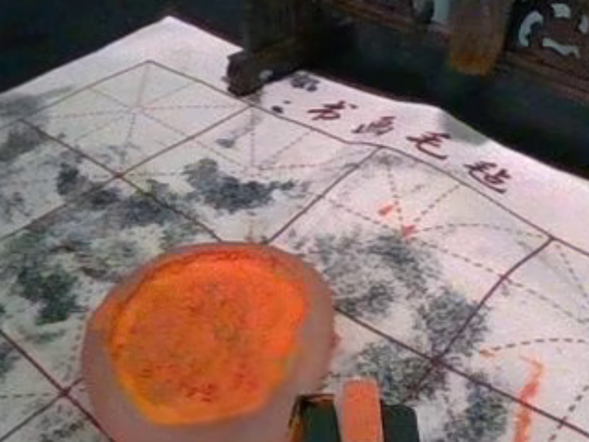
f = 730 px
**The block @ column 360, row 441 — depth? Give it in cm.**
14.6 cm

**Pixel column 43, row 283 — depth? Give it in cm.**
32.5 cm

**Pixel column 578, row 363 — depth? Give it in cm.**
26.5 cm

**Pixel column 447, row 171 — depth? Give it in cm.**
36.2 cm

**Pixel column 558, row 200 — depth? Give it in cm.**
35.1 cm

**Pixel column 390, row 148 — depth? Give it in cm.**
38.1 cm

